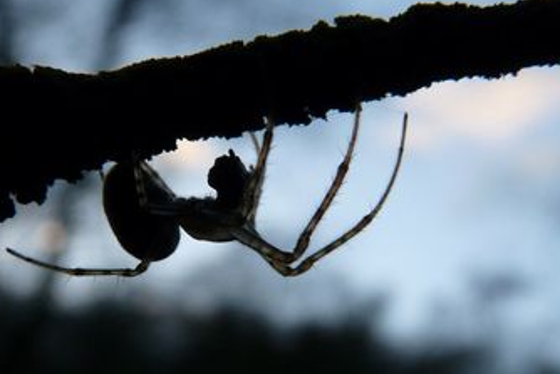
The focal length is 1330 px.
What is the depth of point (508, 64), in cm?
5.7
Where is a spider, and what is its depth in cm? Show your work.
Location: (215, 213)
Endpoints: (7, 250), (389, 190)
Size in the image = √((389 - 7)² + (250 - 190)²) = 387 px
True size ≈ 2.3 cm
Distance = focal length · true size / size in the image = 1330 · 2.3 / 387 = 7.9 cm
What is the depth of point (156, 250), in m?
0.08
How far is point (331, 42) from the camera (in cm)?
5.5
